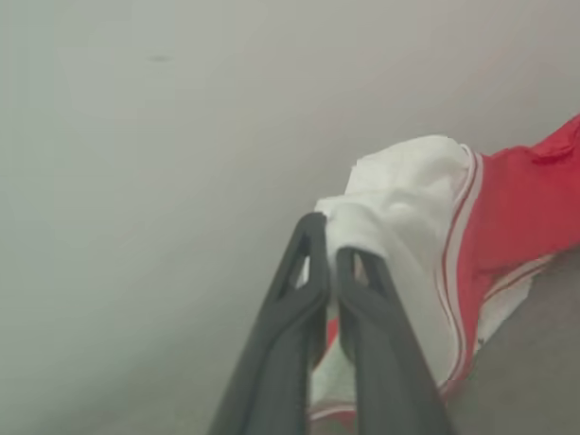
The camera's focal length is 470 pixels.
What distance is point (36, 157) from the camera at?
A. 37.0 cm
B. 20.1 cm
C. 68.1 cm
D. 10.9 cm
A. 37.0 cm
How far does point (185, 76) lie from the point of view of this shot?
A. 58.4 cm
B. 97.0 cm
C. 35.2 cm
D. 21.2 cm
C. 35.2 cm
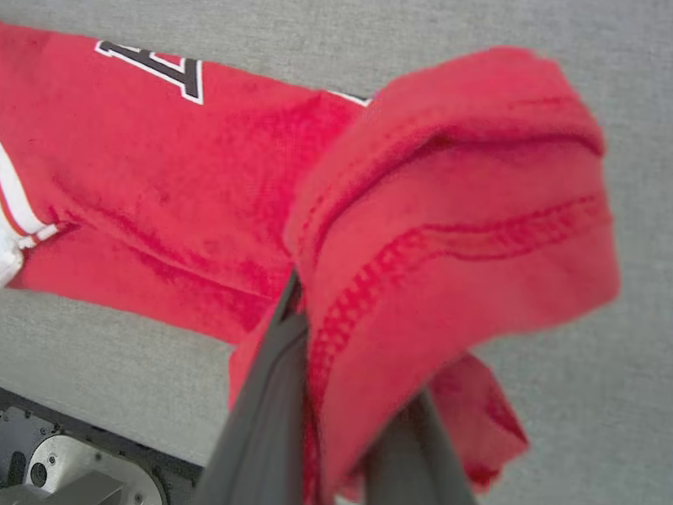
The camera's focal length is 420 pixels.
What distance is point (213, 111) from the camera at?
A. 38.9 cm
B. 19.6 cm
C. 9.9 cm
B. 19.6 cm
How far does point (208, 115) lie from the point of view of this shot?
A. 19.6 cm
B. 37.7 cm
A. 19.6 cm
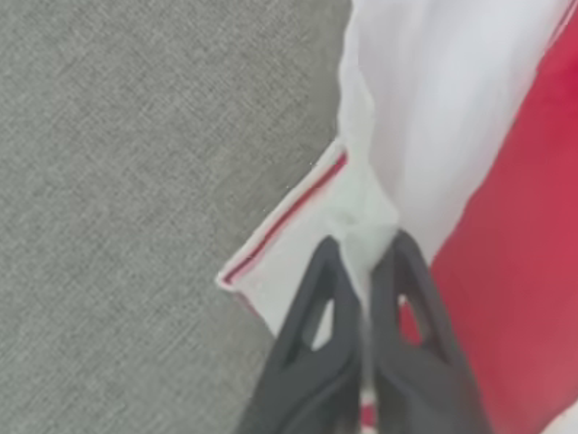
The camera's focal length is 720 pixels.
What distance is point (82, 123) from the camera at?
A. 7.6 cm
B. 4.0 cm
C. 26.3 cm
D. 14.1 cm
C. 26.3 cm
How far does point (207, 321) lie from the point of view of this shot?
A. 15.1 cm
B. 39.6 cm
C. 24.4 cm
C. 24.4 cm
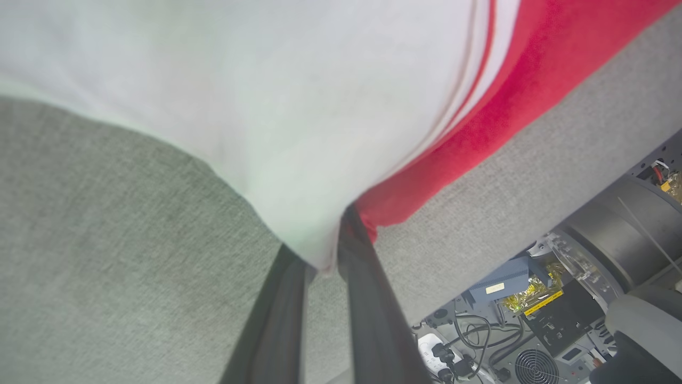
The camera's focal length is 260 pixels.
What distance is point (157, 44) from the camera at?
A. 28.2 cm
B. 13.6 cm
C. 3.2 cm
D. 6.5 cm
D. 6.5 cm
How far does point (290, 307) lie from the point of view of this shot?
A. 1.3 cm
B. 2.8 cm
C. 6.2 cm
C. 6.2 cm
